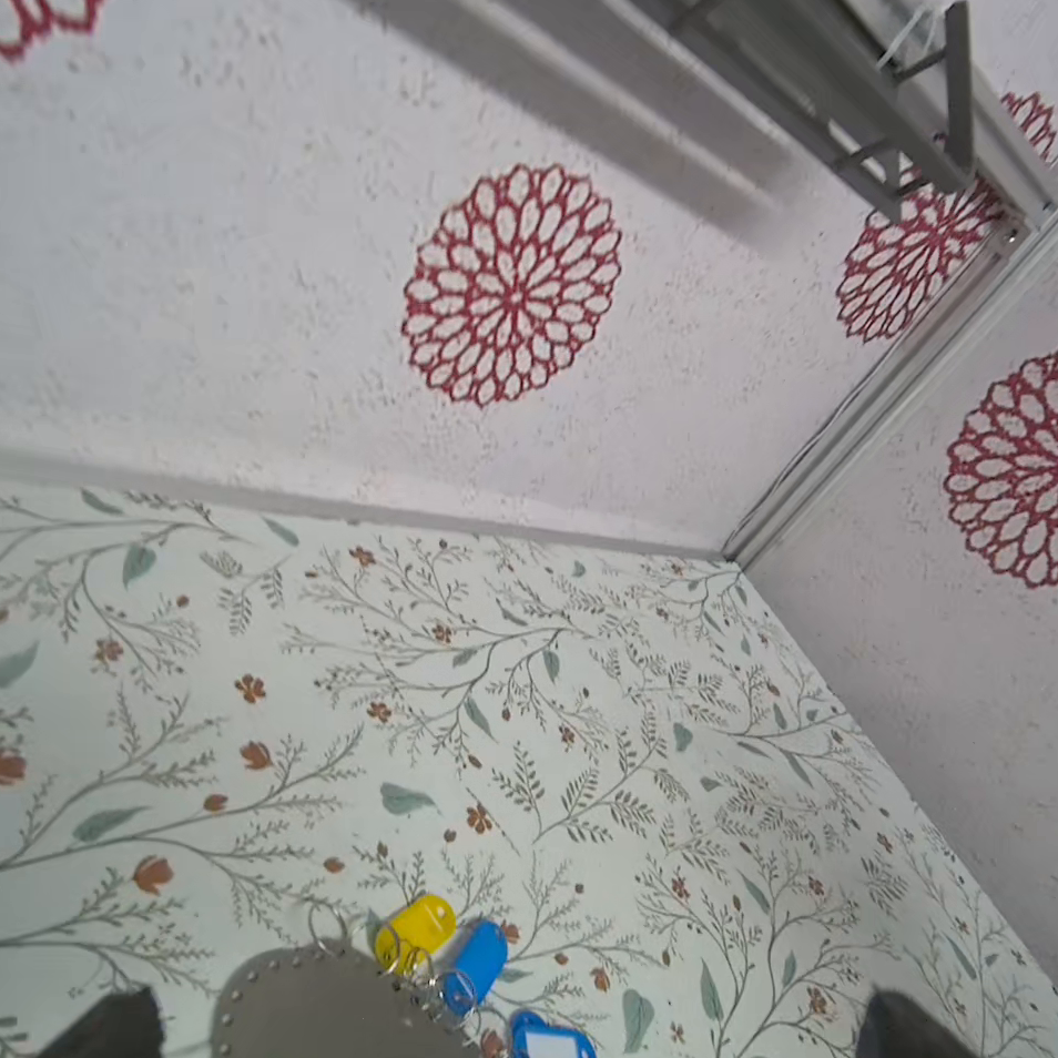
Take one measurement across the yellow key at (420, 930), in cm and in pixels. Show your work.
Real size ≈ 4.2 cm
Edge pixels: (379, 963), (450, 908)
Size in pixels = √((450 − 379)² + (963 − 908)²) = 90 px
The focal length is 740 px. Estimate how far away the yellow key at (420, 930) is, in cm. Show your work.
Depth = focal length × real size / size in pixels = 740 × 4.2 / 90 = 34.5 cm
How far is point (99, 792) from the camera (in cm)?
32.4
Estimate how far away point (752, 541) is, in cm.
89.2
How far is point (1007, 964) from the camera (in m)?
0.600
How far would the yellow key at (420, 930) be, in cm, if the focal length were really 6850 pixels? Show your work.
Depth = focal length × real size / size in pixels = 6850 × 4.2 / 90 = 319.7 cm
